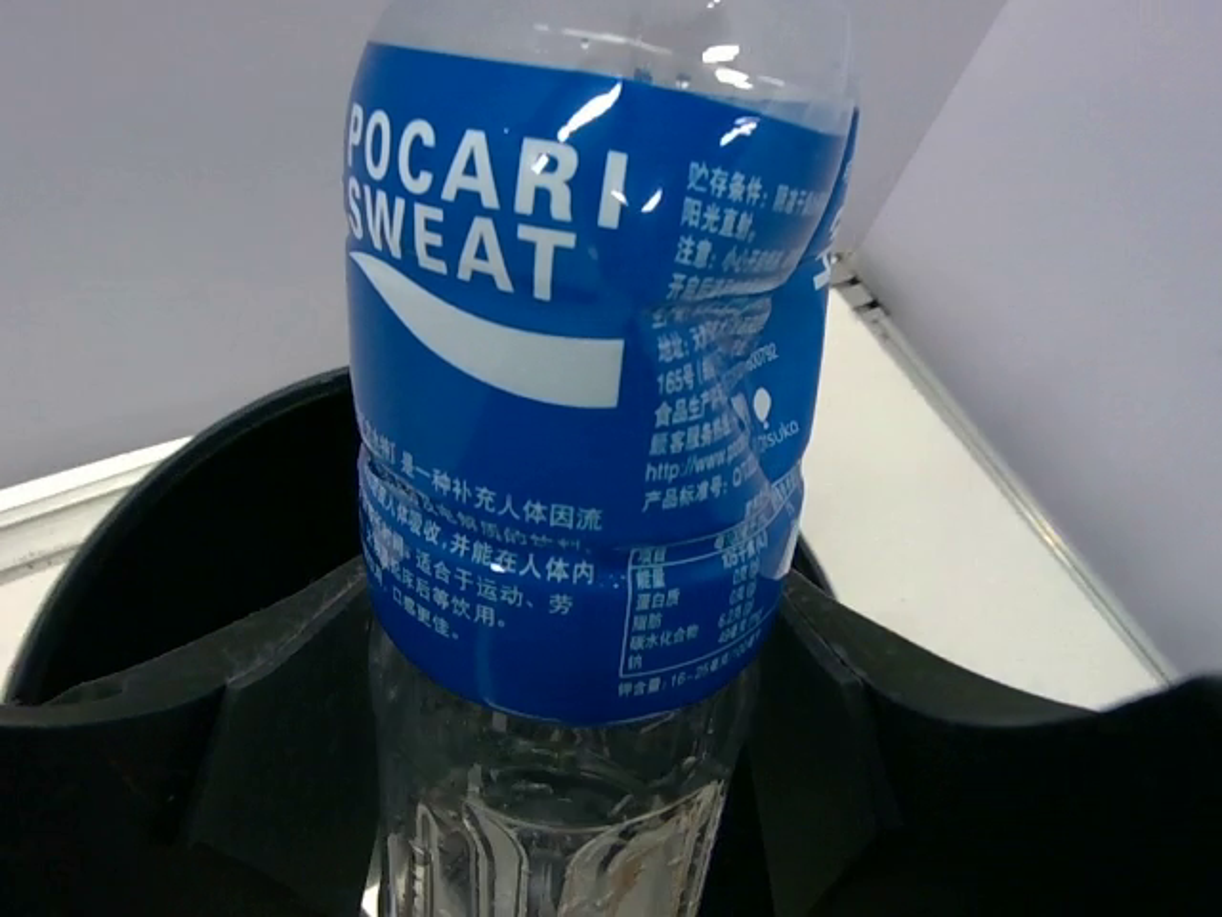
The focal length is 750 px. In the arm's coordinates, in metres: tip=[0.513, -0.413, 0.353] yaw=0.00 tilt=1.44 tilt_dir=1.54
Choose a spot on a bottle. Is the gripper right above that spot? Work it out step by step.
Bottle: at (573, 363)
Where the gripper would land: (575, 555)
Offset right in the picture ~ -0.012 m
Offset up in the picture ~ -0.016 m, after correcting for the viewing angle (in raw pixels, the point is above the landing spot)
Picture right, in the arm's axes = (cos(yaw), sin(yaw)) = (cos(0.00), sin(0.00)) = (1.000, 0.000)
Picture up, in the arm's axes = (-sin(yaw), cos(yaw)) = (0.000, 1.000)
Move = offset right * picture right + offset up * picture up = -0.012 * (1.000, 0.000) + (-0.016) * (0.000, 1.000) = (-0.012, -0.016) m
New position = tip + move = (0.513, -0.413) + (-0.012, -0.016) = (0.501, -0.429) m
Distance to move = sqrt((-0.012)**2 + (-0.016)**2) = 0.02000 m
Lined up (within 0.02 m)? 0.02000 >= 0.02, so no
